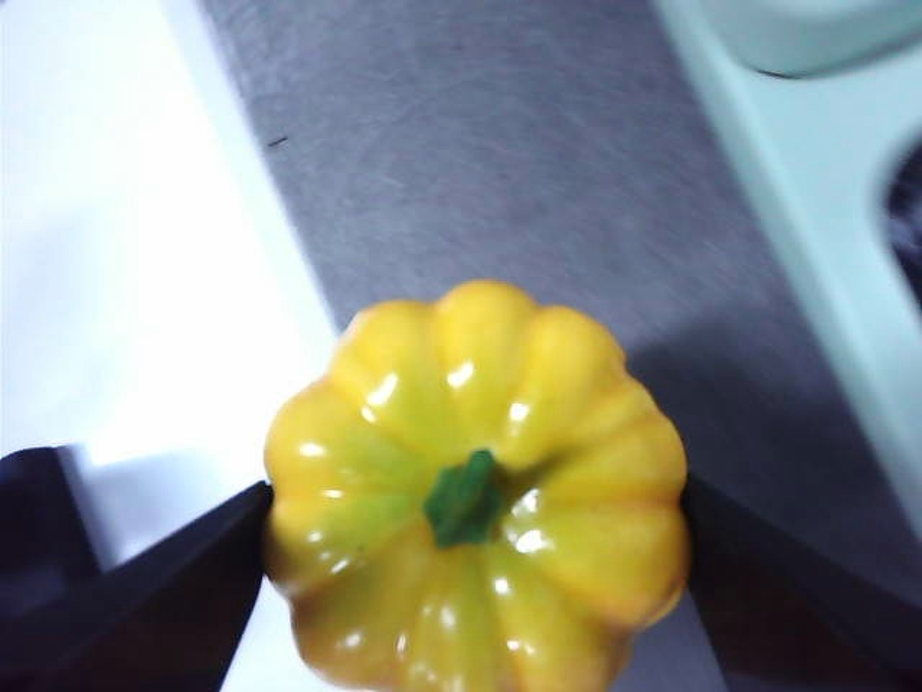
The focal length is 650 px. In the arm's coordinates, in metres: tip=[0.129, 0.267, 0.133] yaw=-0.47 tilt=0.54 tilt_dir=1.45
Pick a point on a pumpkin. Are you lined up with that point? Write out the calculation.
Pumpkin: at (476, 483)
Where the gripper would land: (477, 499)
Offset right in the picture ≈ 0.004 m
Offset up in the picture ≈ 0.005 m
Picture right, in the arm's axes = (cos(yaw), sin(yaw)) = (cos(-0.47), sin(-0.47)) = (0.892, -0.453)
Picture up, in the arm's axes = (-sin(yaw), cos(yaw)) = (0.453, 0.892)
Move = offset right · picture right + offset up · picture up = 0.004 · (0.892, -0.453) + 0.005 · (0.453, 0.892) = (0.006, 0.003) m
Target = tip + move = (0.129, 0.267) + (0.006, 0.003) = (0.135, 0.270) m
Length of the move = √(0.006² + 0.003²) = 0.007 m
Lined up (within 0.02 m)? 0.007 < 0.02, so yes
